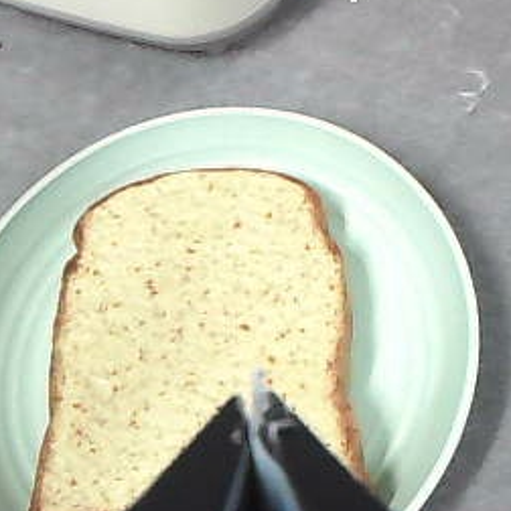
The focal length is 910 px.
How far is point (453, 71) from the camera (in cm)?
39.6
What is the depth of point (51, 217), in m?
0.37
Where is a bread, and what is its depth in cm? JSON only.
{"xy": [205, 280], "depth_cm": 34.5}
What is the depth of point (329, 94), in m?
0.40
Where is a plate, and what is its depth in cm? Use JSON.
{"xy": [408, 270], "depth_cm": 34.7}
